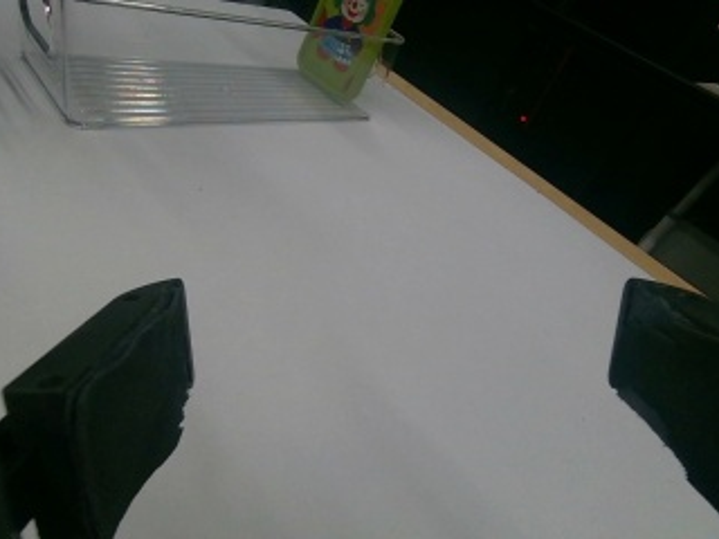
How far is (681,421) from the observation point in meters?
0.072

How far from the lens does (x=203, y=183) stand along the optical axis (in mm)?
283

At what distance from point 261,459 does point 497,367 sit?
136 millimetres

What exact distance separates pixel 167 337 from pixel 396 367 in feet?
0.520

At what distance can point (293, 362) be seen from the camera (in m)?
0.211

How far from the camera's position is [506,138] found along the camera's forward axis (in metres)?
2.035

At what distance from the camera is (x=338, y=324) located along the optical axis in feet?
0.778

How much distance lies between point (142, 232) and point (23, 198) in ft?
0.178

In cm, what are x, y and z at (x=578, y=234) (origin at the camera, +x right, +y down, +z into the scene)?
(18.8, -3.0, 42.0)

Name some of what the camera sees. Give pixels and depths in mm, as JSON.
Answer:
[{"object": "tray", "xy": [196, 90], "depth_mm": 361}]

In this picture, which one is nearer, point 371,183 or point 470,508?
point 470,508

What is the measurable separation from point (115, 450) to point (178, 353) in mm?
23

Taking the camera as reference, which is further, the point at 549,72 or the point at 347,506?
the point at 549,72

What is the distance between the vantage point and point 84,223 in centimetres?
22.6

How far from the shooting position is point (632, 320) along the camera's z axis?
0.266ft

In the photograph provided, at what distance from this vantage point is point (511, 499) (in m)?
0.199

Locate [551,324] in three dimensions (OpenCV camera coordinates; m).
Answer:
(0.119, 0.034, 0.303)

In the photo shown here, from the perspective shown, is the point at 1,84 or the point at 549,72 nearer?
the point at 1,84
